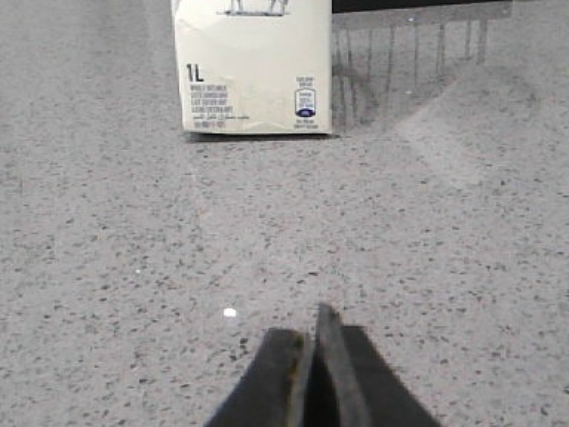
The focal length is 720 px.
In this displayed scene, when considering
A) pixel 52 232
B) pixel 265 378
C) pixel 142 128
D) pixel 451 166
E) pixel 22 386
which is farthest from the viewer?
pixel 142 128

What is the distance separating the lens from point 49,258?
275 mm

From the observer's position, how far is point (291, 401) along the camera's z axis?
9.2 centimetres

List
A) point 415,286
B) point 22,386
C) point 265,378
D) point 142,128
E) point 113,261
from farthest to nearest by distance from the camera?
point 142,128 > point 113,261 > point 415,286 > point 22,386 > point 265,378

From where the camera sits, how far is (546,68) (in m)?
0.430

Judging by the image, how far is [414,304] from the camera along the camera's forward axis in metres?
0.236

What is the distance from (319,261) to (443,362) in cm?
6.7

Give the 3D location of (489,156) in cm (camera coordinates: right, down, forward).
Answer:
(9.4, -2.6, 33.0)

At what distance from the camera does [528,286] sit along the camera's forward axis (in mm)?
239

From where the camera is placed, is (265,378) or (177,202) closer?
(265,378)

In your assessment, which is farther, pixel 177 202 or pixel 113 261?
pixel 177 202

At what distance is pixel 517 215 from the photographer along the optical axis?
28.2 cm

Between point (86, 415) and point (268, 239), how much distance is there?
10.0cm

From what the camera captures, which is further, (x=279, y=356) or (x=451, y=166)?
(x=451, y=166)

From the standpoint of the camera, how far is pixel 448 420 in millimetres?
190

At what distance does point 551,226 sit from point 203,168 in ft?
0.510

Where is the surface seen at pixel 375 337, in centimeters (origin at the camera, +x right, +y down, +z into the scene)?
(2.8, 3.8, 22.3)

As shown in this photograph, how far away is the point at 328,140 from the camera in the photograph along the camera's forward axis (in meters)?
0.359

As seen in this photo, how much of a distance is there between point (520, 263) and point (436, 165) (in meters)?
0.084

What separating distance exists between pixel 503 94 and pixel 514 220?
0.143m

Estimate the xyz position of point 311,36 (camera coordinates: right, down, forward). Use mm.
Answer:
(13, -81, 332)

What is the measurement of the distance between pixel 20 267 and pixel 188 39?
0.427 ft

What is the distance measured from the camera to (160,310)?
0.242 m
